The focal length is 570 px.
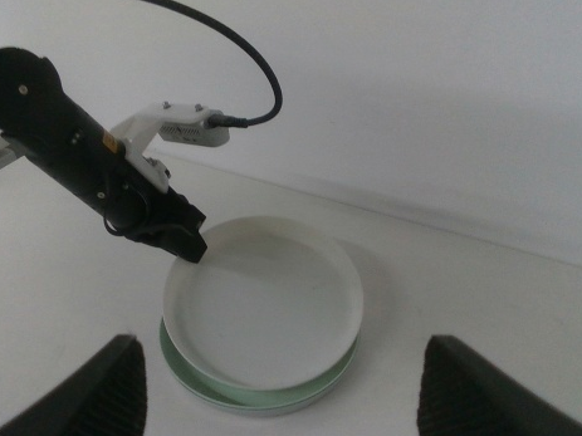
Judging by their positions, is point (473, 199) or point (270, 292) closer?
point (270, 292)

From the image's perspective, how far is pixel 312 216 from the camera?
695mm

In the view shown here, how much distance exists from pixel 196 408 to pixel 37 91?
0.283 m

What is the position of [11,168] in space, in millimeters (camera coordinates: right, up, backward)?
(-384, 68, -764)

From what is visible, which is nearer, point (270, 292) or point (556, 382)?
point (556, 382)

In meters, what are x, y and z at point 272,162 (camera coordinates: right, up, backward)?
(-0.026, 0.076, -0.776)

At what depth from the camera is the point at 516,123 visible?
0.590 metres

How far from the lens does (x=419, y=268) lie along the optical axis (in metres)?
0.619

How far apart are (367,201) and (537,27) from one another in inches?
11.23

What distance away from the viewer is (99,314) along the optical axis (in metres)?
0.555

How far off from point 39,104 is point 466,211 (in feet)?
1.577

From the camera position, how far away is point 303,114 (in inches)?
27.77

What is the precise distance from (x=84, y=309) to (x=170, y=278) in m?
0.092

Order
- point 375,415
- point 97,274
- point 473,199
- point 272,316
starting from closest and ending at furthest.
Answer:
point 375,415
point 272,316
point 97,274
point 473,199

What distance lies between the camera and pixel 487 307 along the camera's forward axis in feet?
1.876

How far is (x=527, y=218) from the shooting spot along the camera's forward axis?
2.108 ft

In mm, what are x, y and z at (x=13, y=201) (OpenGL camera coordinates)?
(-352, 21, -704)

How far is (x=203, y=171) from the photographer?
787mm

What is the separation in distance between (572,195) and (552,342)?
0.160 meters

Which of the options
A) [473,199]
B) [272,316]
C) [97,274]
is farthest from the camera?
[473,199]

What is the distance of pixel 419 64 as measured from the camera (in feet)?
1.969

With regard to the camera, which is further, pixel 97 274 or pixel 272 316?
pixel 97 274

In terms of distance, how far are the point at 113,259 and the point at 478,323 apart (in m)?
0.381
